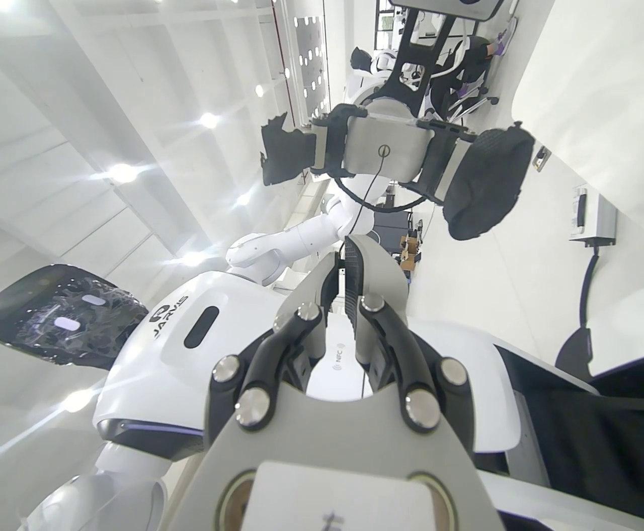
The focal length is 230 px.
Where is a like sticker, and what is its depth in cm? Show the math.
Location: (327, 503)
Edge pixels: (250, 496), (432, 496)
Apparent span = 432 - 250 = 182 px
Actual span ≈ 3.8 cm
Distance from the camera = focal length * actual span / apparent span = 230 * 3.8 / 182 = 4.8 cm
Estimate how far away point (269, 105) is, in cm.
554.0
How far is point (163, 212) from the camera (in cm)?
390.2
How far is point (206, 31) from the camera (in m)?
3.974
